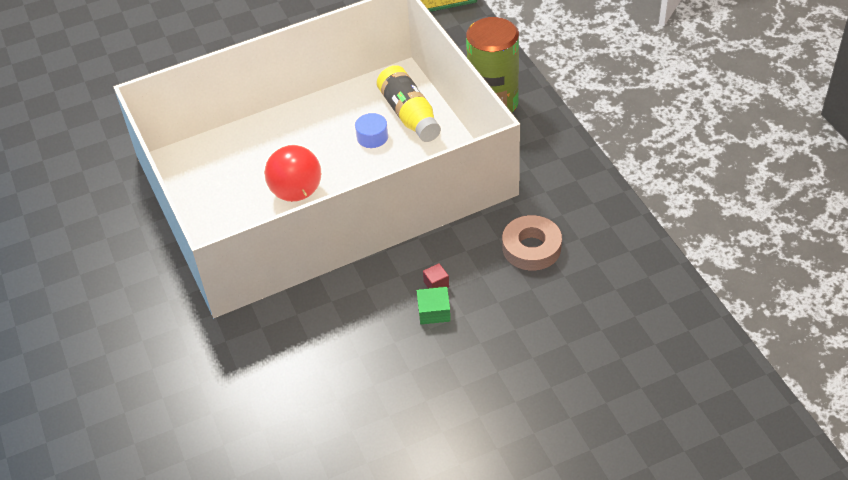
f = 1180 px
Depth estimate for the cylinder @ 371,130, please. [m] Leave out the unit.
1.50
Tell me how far it is between the cylinder @ 371,130 and the can @ 496,56. [m] Leave out the unit.
0.18
If I'm looking through this camera, how far away is the block @ 435,277 (m)? Leave out the unit.
1.35
Under 2 m from the camera, the can @ 496,56? Return a boolean.
true
From this vantage point, how far off is the spot at 150,146 (m)? Leave out the unit.
1.53
For this image, determine the depth of the spot at 523,99. [m] Leave out the unit.
1.57
Depth estimate for the spot at 333,169, please. [m] Leave out the unit.
1.49
